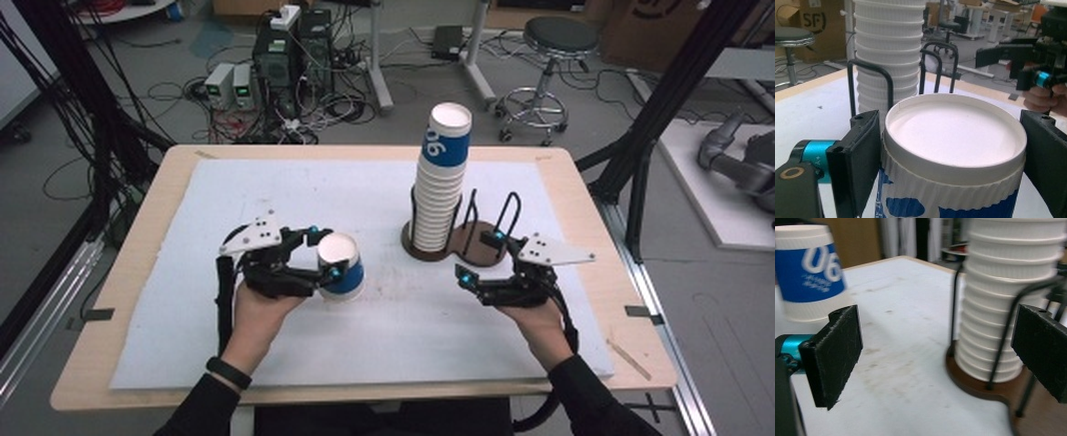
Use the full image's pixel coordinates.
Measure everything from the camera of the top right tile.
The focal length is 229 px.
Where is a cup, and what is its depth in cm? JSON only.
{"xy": [954, 171], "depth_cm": 7.2}
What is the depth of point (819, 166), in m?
0.080
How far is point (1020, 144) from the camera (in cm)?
8.8
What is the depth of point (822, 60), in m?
2.466
